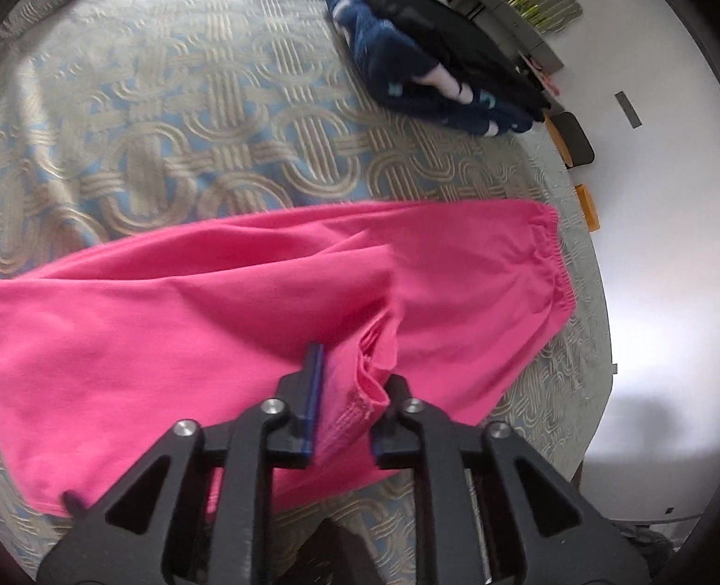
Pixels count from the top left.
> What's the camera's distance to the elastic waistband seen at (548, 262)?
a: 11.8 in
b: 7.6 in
a
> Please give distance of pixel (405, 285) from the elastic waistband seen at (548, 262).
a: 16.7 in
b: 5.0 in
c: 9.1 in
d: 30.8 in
c
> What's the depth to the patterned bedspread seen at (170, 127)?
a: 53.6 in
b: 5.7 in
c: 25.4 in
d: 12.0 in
b
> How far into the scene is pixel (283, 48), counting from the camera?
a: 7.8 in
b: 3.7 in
a
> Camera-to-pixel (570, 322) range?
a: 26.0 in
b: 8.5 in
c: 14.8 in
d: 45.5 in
c
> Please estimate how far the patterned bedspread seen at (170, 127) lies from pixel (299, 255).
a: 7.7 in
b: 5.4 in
b
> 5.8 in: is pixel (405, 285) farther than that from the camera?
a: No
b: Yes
b
